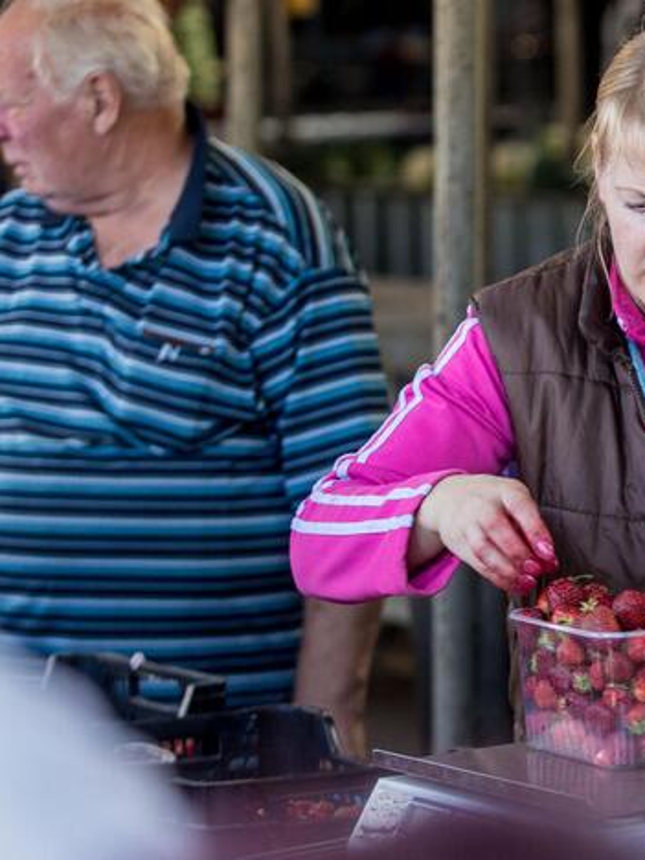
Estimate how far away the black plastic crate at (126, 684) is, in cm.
314.5
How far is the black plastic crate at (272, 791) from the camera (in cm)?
268.4
